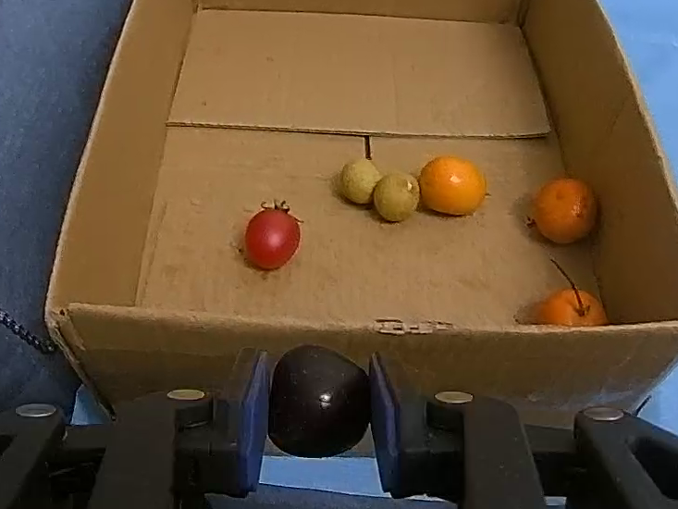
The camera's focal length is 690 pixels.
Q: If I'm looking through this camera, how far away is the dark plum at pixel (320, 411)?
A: 13.3 centimetres.
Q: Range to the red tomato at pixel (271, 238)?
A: 37.9 centimetres.
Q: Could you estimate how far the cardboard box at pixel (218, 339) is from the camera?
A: 26.3 centimetres.
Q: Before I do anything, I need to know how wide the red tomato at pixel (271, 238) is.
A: 3.2 centimetres.
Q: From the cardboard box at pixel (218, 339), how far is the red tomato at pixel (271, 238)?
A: 12.2 centimetres.
